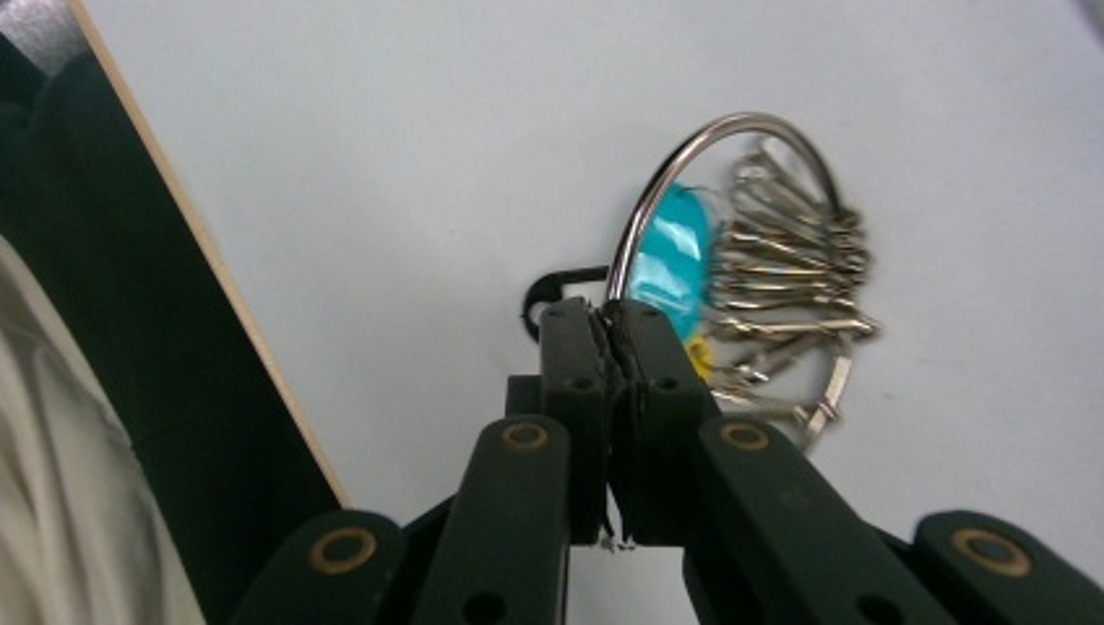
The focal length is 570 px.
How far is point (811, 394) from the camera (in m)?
0.146
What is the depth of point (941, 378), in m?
0.151
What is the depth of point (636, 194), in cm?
16.2
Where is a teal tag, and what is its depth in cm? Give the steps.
Position in the image: (665, 256)
Edges: (636, 255), (706, 265)
Size in pixels = √((706 - 636)² + (265 - 255)²) = 71 px
Actual size ≈ 1.8 cm
Depth = focal length × actual size / size in pixels = 570 × 1.8 / 71 = 14.5 cm
